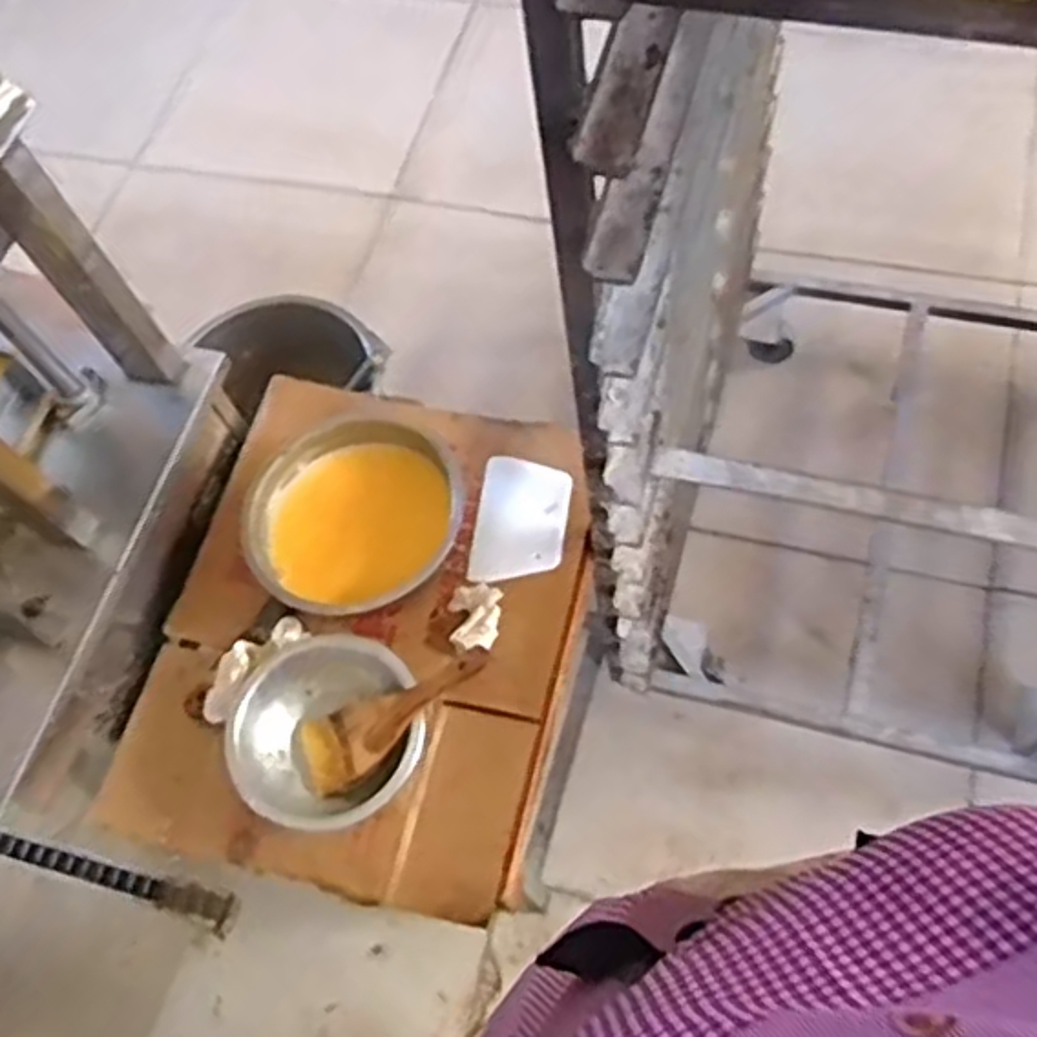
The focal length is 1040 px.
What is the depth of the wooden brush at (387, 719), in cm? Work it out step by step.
Opposite edges: (296, 745), (486, 663)
True size parallel to the image plane ~ 19.5 cm
Size in the image = sqrt((486 - 296)**2 + (745 - 663)**2) = 207 px
Depth = focal length * true size / size in the image = 1040 * 19.5 / 207 = 98.0 cm
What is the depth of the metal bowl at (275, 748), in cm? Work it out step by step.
Opposite edges: (222, 734), (427, 732)
True size parallel to the image plane ~ 19.8 cm
Size in the image = sqrt((427 - 222)**2 + (734 - 732)**2) = 205 px
Depth = focal length * true size / size in the image = 1040 * 19.8 / 205 = 100.4 cm
